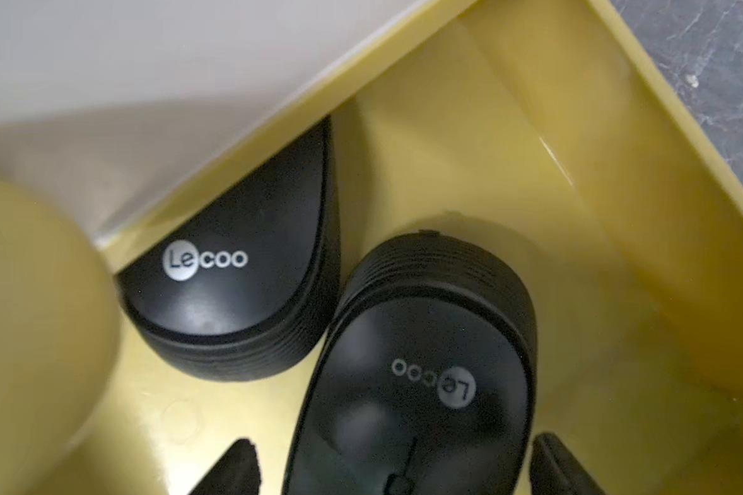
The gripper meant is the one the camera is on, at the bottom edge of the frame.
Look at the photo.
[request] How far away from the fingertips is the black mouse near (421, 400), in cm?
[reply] 1.6cm
